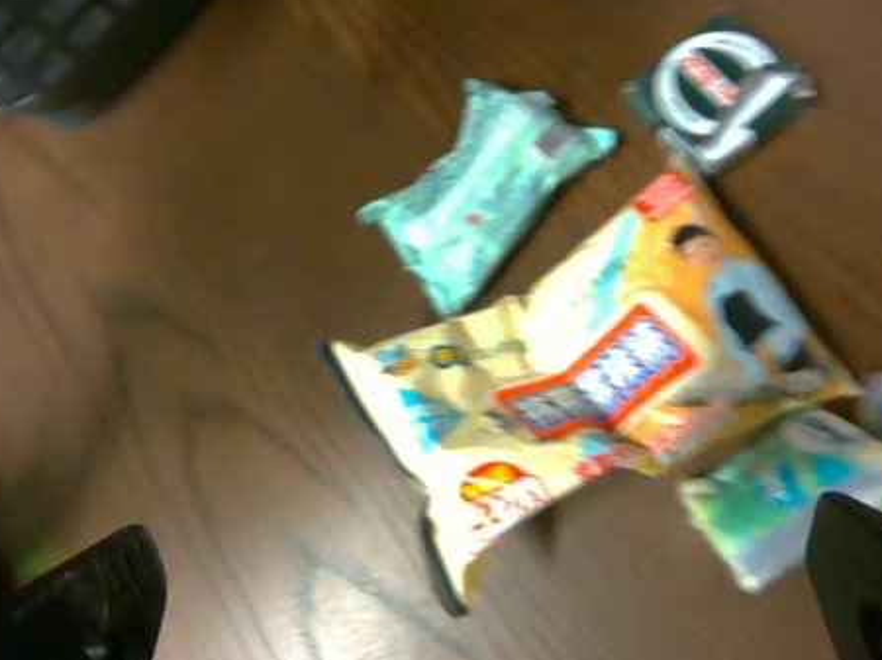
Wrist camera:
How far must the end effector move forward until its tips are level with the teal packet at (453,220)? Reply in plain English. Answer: The teal packet at (453,220) is 0.236m ahead.
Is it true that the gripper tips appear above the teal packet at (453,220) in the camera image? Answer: No.
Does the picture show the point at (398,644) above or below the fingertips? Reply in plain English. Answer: The point at (398,644) appears below the fingertips in the picture.
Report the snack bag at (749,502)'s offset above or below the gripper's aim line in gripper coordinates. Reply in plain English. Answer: The up/down offset of the snack bag at (749,502) from the tool axis, in the end effector's frame, is 0.088m down.
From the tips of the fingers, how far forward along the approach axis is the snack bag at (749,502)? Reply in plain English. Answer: 0.122m ahead.
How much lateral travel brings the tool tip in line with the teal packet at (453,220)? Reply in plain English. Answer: Best guess: 0.008m to the left.
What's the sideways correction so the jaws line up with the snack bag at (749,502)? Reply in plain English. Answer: For the snack bag at (749,502): 0.107m to the right.
